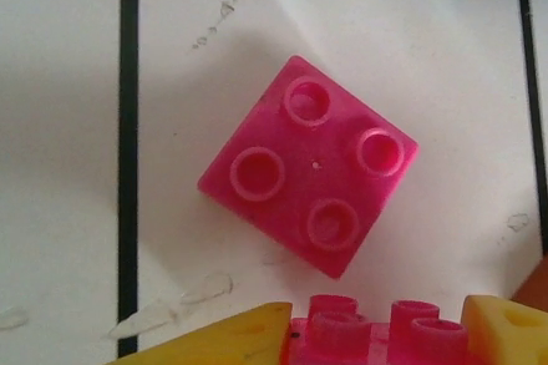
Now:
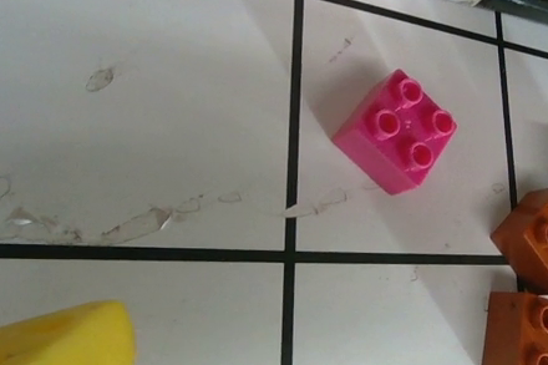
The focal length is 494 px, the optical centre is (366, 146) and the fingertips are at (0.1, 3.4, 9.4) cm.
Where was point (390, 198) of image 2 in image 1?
[316, 274]
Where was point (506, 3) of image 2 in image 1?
out of view
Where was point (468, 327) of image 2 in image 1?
out of view
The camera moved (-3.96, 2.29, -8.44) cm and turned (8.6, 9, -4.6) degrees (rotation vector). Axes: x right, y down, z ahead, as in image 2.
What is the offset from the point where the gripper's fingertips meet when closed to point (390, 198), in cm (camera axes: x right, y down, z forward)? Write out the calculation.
Same point in image 1: (316, 274)
Lens distortion: small
With the camera's turn undone = (316, 274) rotated by (-8.6, -9, 4.6) degrees = (216, 354)
Parallax in x = 216 − 390 = -174 px
Pixels from centre = 216 − 366 = -150 px
Depth = (focal length × move right − pixels from centre × move ahead) ÷ parallax = (494 × (-3.96) − (-150) × (-8.44)) ÷ (-174) = (-1956.24 − 1266) ÷ (-174) = -3222.24 ÷ (-174) = 18.5 cm
Right of the camera = (x − centre x) × depth ÷ focal length = (390 − 366) × 18.5 ÷ 494 = 0.9 cm
Down from the camera = (y − centre y) × depth ÷ focal length = (198 − 146) × 18.5 ÷ 494 = 1.9 cm
Offset = (right, down, depth) − fingertips = (0.9, 1.9, 18.5) − (0.1, 3.4, 9.4) = (0.8, -1.5, 9.1) cm
Between the fingers? no
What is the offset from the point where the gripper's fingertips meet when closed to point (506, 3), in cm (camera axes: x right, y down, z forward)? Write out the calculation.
Same point in image 1: out of view, so can't triangulate
Estimated depth ≈ 19.5 cm
Right of the camera = (x − centre x) × depth ÷ focal length = (506 − 366) × 19.5 ÷ 494 = 5.5 cm
Down from the camera = (y − centre y) × depth ÷ focal length = (3 − 146) × 19.5 ÷ 494 = -5.6 cm
Offset = (right, down, depth) − fingertips = (5.5, -5.6, 19.5) − (0.1, 3.4, 9.4) = (5.4, -9.0, 10.1) cm
Between the fingers? no
